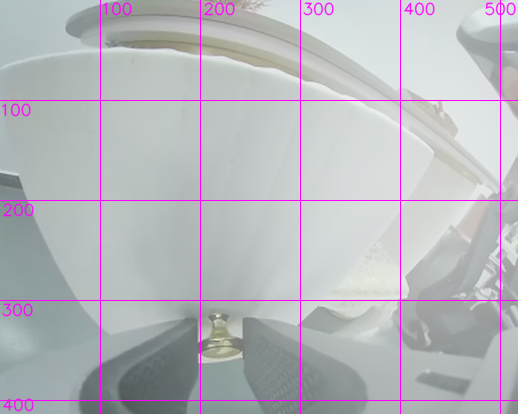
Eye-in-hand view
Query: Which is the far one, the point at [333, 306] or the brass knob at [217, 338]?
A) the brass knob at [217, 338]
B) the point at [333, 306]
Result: B
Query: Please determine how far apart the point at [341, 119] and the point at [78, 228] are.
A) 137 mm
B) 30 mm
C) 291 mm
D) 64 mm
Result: A
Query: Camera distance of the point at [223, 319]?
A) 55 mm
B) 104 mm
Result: B
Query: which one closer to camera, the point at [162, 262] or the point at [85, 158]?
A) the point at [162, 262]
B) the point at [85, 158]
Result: B
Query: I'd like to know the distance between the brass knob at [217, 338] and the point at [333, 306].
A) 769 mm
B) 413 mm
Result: B
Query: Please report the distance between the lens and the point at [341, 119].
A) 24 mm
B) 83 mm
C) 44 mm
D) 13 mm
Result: B
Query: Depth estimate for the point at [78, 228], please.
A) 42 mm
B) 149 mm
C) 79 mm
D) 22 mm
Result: C
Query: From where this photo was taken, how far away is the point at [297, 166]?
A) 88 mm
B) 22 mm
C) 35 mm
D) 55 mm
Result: A
